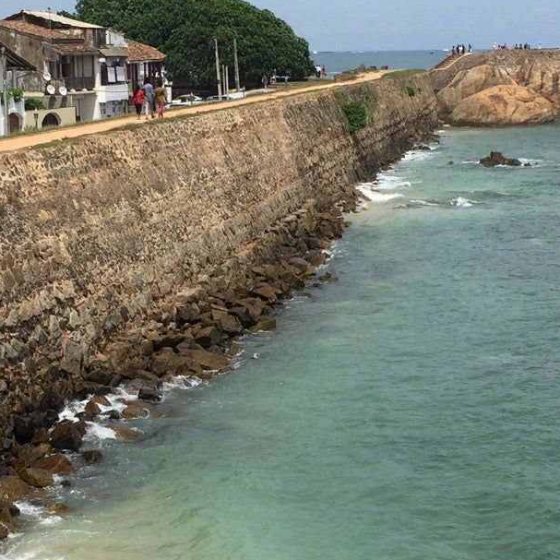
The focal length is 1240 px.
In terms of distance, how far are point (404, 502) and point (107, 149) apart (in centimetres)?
1893

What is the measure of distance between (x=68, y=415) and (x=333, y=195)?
34476 mm

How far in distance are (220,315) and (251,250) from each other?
8.92 metres

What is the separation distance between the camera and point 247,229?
45.5 m

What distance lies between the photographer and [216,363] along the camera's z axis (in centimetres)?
3187

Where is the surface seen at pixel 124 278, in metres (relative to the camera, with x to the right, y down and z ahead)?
(-4.25, -0.04, 33.74)

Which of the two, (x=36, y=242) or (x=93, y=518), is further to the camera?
(x=36, y=242)

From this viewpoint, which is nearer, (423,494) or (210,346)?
(423,494)

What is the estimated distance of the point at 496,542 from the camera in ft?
66.9

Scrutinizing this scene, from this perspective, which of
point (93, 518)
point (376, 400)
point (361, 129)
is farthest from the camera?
point (361, 129)

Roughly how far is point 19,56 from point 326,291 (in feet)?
73.1

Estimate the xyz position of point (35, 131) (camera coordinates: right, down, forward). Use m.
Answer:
(-8.40, -5.09, 42.87)

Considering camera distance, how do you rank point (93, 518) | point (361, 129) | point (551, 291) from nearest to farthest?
point (93, 518) < point (551, 291) < point (361, 129)

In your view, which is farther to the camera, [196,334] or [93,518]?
[196,334]

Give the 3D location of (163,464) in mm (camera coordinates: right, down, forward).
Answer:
(-2329, 3699, 24610)

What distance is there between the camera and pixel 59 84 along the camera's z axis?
182 feet

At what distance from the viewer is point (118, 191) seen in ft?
119

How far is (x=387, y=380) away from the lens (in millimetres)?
30187

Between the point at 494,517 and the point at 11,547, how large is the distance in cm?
830

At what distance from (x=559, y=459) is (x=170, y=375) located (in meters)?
10.9

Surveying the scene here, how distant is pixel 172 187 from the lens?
4006cm

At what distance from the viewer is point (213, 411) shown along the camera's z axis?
2824 centimetres

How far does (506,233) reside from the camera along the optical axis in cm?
5303
